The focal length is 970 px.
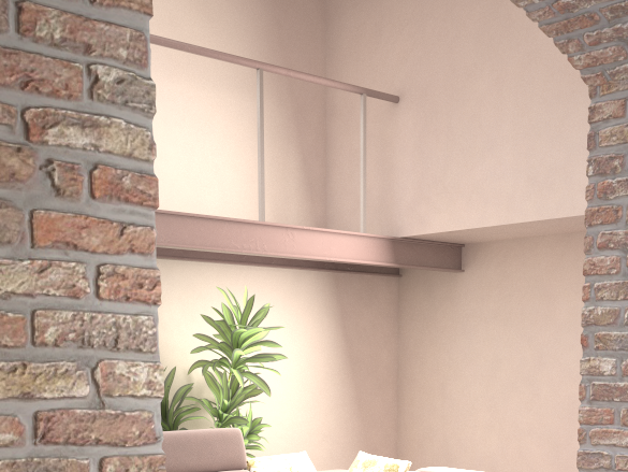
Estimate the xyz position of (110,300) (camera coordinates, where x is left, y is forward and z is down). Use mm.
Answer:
(340, 1681, 110)

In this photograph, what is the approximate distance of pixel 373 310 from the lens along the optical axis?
798cm

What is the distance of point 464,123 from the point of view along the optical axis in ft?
22.4

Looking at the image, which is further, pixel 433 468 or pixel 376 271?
pixel 376 271

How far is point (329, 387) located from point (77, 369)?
6087mm

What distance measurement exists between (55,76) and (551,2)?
1.74 meters

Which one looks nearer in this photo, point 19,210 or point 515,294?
point 19,210

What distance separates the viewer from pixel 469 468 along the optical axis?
7.38m

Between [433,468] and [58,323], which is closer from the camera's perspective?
[58,323]

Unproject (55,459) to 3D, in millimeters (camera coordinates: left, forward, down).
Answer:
(424, 1582, 359)

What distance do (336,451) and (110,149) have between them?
6.18 metres

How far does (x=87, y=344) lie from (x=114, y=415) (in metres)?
0.13

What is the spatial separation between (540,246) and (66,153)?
18.9 ft

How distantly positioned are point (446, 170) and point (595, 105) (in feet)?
12.2

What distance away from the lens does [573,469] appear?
662 cm

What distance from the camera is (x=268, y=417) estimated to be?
285 inches

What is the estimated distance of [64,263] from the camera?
164cm

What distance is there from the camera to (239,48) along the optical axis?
24.7 feet

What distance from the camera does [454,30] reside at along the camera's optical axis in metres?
6.98

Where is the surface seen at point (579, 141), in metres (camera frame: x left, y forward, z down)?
(-1.59, 6.08, -0.55)

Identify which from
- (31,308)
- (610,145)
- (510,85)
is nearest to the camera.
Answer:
(31,308)

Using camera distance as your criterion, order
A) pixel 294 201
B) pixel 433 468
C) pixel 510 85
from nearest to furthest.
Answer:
pixel 433 468
pixel 510 85
pixel 294 201

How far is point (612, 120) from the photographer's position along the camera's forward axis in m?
3.16
